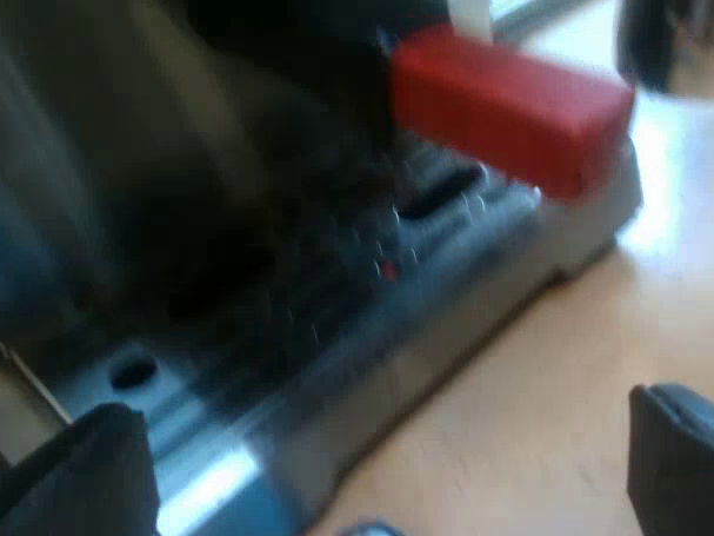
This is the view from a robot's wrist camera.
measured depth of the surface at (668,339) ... 340 millimetres
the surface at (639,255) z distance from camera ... 386 millimetres
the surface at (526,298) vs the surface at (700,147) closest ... the surface at (526,298)
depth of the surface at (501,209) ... 335 millimetres
